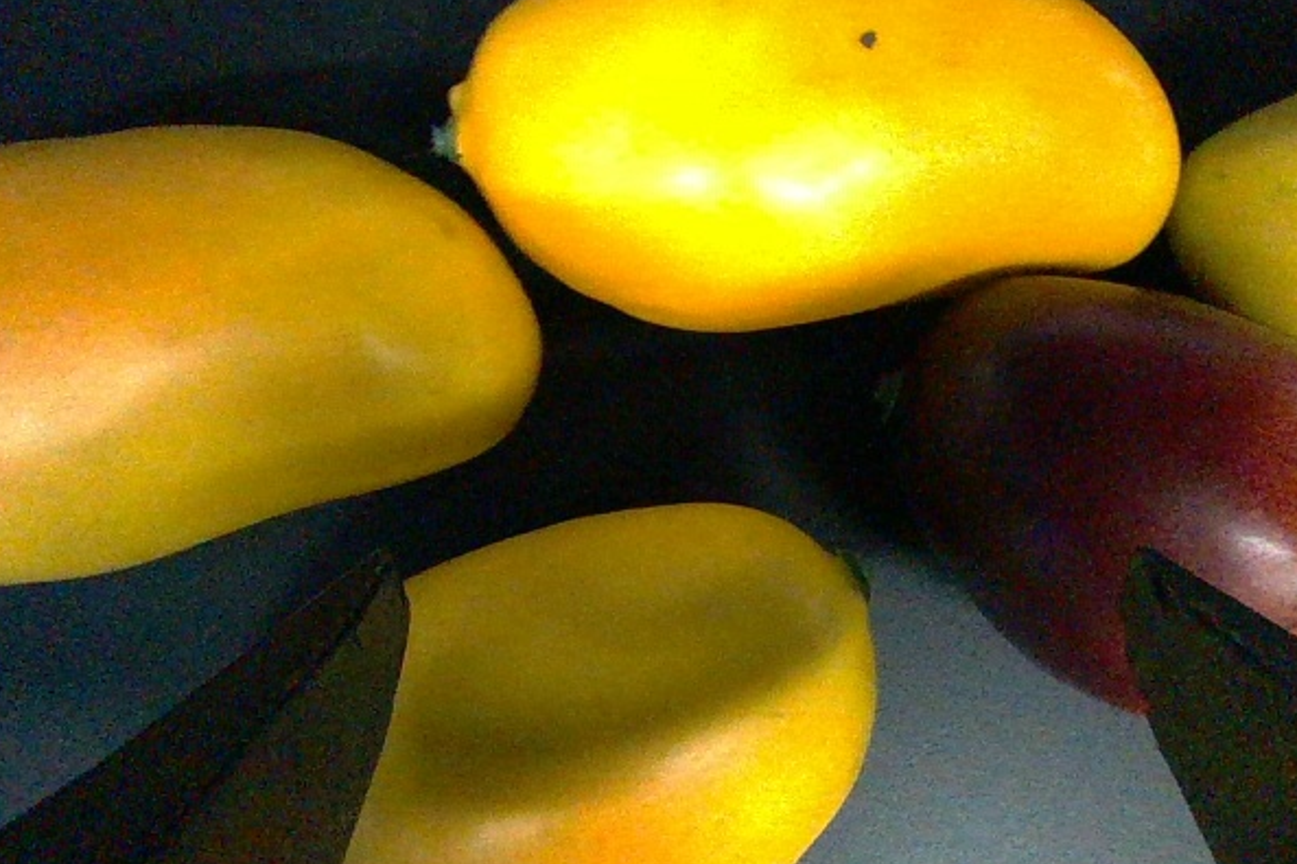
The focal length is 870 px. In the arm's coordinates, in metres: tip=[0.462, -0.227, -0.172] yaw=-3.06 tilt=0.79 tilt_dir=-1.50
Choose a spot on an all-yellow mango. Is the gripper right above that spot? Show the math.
All-yellow mango: pixel (628, 696)
Going straight down, the gripper lands at: (729, 578)
Error right in the image ≈ -0.013 m
Error up in the image ≈ -0.015 m
Image right, in the arm's axes = (cos(yaw), sin(yaw)) = (cos(-3.06), sin(-3.06)) = (-0.997, -0.082)
Image up, in the arm's axes = (-sin(yaw), cos(yaw)) = (0.082, -0.997)
Move = error right × image right + error up × image up = -0.013 × (-0.997, -0.082) + (-0.015) × (0.082, -0.997) = (0.012, 0.016) m
New position = tip + move = (0.462, -0.227) + (0.012, 0.016) = (0.474, -0.211) m
Distance to move = √(0.012² + 0.016²) = 0.02000 m
Lined up (within 0.02 m)? 0.02000 ≥ 0.02, so no
